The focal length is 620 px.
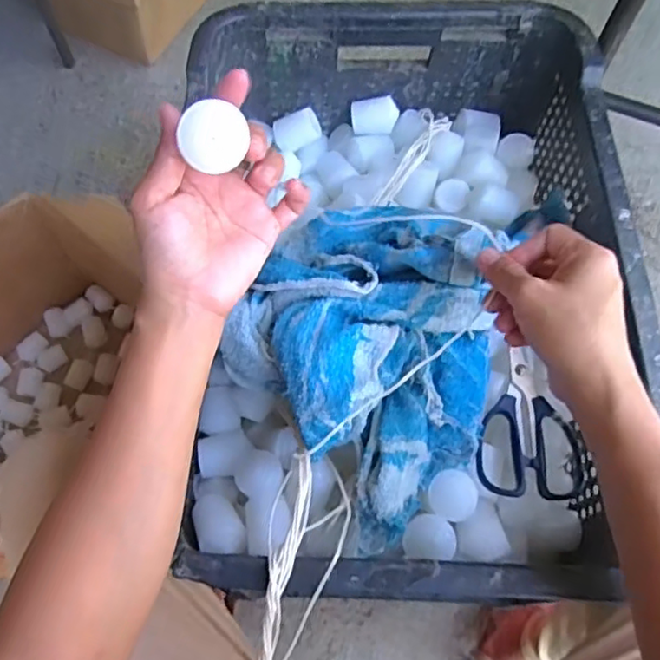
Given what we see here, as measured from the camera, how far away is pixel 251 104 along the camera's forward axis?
677mm

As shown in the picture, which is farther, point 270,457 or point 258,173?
point 270,457

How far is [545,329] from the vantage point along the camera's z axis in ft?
1.227

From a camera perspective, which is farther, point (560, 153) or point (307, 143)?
point (307, 143)

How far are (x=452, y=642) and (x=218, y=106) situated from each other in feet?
2.787

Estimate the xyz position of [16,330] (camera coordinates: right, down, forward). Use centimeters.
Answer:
(-53.3, 0.1, 101.6)

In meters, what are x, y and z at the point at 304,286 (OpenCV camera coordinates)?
(-0.020, -0.033, 0.477)

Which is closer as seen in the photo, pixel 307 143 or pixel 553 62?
pixel 553 62

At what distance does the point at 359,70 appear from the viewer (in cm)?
65.5

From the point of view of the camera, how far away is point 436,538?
47.0cm

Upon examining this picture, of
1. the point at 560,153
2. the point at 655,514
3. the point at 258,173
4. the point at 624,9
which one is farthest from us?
the point at 624,9

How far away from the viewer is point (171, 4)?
128.1 cm

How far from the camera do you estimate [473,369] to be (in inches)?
20.59

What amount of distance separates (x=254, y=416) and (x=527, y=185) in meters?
0.374

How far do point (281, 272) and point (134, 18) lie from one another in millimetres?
1000

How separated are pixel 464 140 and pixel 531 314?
34.2 centimetres

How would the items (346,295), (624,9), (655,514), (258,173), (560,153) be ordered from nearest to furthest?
(655,514) → (258,173) → (346,295) → (560,153) → (624,9)

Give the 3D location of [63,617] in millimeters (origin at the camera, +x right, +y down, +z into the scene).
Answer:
(-140, 150, 314)

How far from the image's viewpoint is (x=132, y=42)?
1.291m

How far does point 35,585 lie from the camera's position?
1.042ft

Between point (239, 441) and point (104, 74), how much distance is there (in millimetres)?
1138

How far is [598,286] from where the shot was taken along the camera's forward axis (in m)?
0.376

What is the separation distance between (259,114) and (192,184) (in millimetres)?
341
